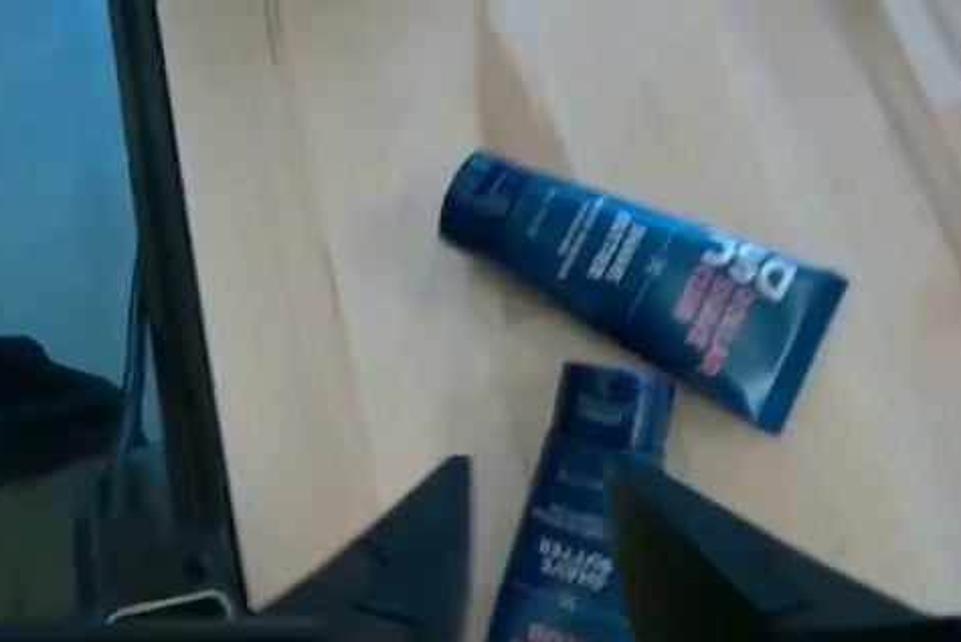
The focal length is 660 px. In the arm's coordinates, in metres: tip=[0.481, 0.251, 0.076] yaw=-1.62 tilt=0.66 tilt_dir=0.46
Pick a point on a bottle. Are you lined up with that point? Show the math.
Bottle: at (719, 306)
Spot straight below the gripper: (621, 486)
Gap right in the picture ~ 0.028 m
Gap up in the picture ~ 0.043 m
Picture right, in the arm's axes = (cos(yaw), sin(yaw)) = (cos(-1.62), sin(-1.62)) = (-0.049, -0.999)
Picture up, in the arm's axes = (-sin(yaw), cos(yaw)) = (0.999, -0.049)
Move = gap right * picture right + gap up * picture up = 0.028 * (-0.049, -0.999) + 0.043 * (0.999, -0.049) = (0.042, -0.030) m
Goal = tip + move = (0.481, 0.251) + (0.042, -0.030) = (0.523, 0.221) m
Length of the move = sqrt(0.042**2 + (-0.030)**2) = 0.052 m
Lined up (within 0.02 m)? 0.052 >= 0.02, so no
